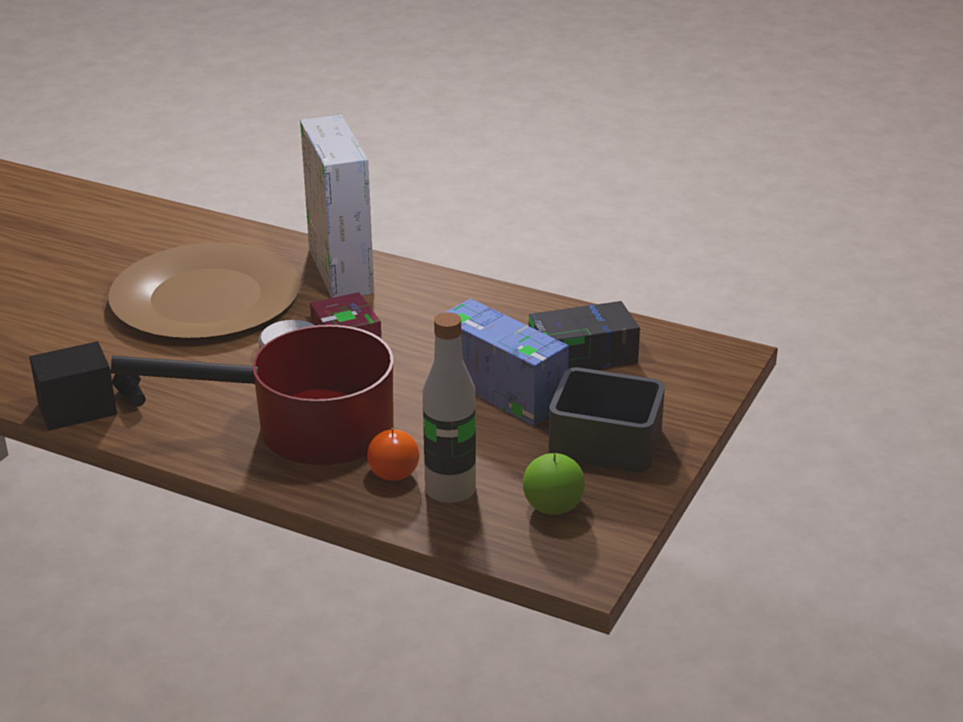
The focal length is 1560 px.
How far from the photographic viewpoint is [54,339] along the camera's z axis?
6.930 ft

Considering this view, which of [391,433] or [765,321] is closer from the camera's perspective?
[391,433]

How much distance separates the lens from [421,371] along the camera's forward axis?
6.710 ft

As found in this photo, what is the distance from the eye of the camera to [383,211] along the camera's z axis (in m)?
3.865

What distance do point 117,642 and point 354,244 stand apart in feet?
2.811

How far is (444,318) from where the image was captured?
5.616ft

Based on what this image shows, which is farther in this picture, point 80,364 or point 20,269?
point 20,269

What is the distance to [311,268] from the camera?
2.277 metres

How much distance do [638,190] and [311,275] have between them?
1.845 meters

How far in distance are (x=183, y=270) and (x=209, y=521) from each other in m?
0.714

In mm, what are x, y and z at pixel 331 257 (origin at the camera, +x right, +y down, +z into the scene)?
(-209, -143, 2162)

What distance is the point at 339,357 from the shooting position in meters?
1.981

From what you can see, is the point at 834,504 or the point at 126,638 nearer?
the point at 126,638

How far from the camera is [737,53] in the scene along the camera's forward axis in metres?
4.741

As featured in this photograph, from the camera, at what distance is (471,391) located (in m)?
1.747

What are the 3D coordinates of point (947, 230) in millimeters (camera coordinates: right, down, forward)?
(1128, -316, 3774)

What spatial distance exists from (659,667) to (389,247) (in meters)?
1.503
